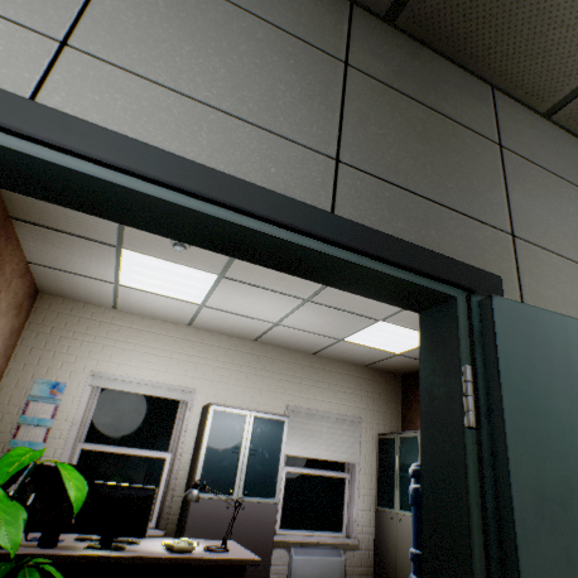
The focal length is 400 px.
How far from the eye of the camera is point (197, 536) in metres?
4.71

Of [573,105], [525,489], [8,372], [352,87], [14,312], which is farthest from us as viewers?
[8,372]

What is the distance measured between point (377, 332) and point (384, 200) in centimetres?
414

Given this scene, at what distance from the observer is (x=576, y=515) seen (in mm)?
1052

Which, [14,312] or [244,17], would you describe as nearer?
[244,17]

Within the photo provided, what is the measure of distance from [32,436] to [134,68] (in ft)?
16.7

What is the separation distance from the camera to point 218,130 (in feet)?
3.90

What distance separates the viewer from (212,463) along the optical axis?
16.5 ft

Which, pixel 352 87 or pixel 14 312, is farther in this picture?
pixel 14 312

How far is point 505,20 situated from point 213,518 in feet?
17.3

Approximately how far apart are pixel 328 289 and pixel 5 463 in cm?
293

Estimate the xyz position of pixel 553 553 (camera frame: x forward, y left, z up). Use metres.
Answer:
(0.99, -0.68, -0.67)

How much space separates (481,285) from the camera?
136 cm

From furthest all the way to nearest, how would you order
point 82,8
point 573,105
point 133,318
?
point 133,318, point 573,105, point 82,8

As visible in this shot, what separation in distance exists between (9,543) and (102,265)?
290cm

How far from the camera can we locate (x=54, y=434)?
5028 mm

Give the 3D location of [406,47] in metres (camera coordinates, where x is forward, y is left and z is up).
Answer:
(1.75, -0.53, 1.08)

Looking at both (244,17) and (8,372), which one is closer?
(244,17)

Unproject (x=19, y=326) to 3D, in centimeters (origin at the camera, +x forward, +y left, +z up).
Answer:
(506, 317, -44)

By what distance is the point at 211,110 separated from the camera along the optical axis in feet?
3.95

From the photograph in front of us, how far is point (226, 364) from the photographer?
6.07 metres

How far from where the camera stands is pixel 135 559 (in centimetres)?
293

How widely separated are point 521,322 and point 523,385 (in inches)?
8.2
